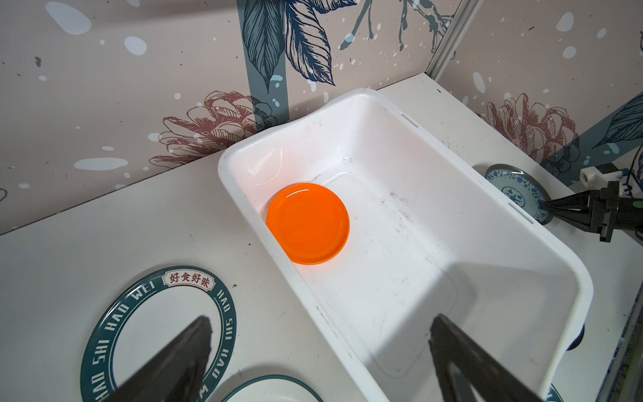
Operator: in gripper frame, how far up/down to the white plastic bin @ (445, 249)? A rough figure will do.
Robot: Down 7 inches
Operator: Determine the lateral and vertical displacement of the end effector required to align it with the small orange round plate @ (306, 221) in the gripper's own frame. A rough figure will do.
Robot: Left 1 inch, then down 5 inches
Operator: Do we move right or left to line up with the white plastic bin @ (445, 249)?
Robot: Right
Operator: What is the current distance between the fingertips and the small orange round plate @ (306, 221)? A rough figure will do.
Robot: 13 inches
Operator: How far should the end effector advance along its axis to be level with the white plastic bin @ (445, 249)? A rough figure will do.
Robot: 11 inches
